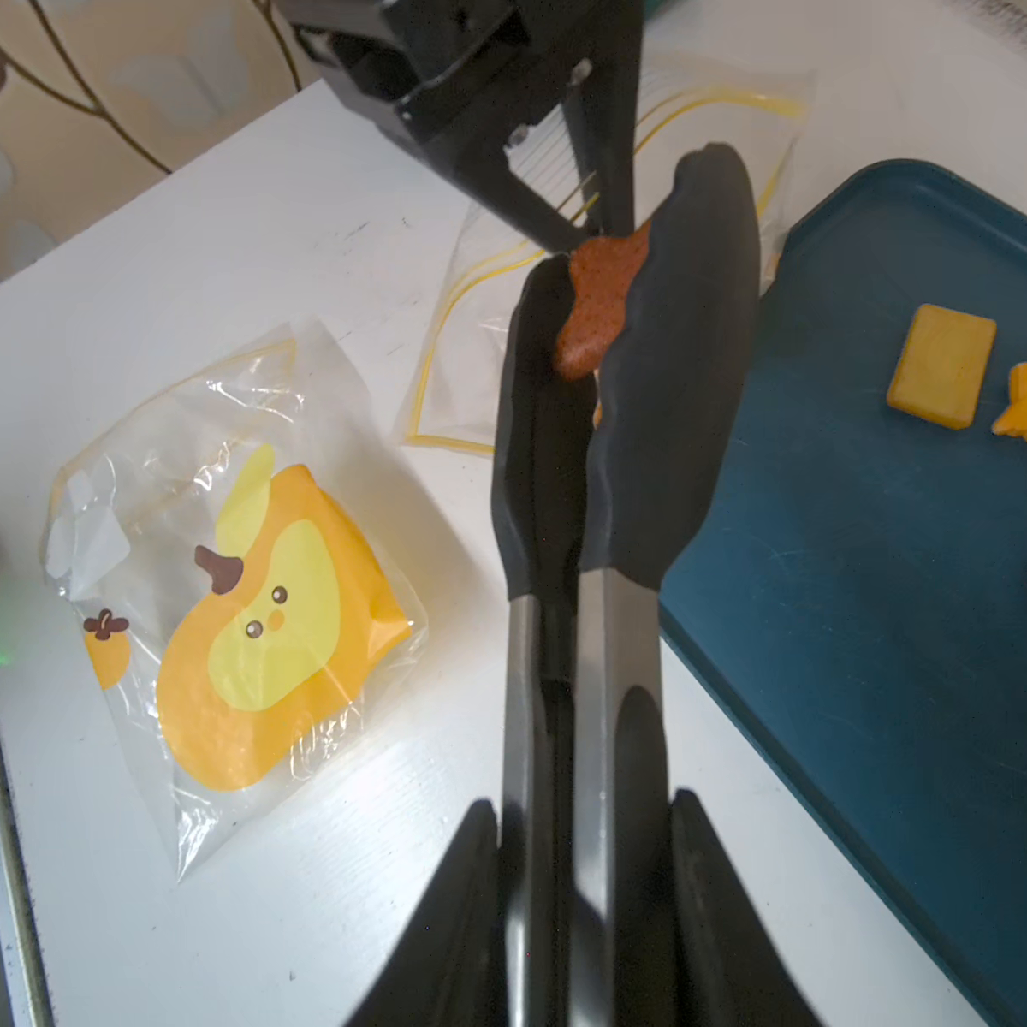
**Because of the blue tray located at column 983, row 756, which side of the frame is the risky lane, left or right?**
Right

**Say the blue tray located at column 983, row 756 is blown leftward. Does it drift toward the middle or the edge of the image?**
The middle

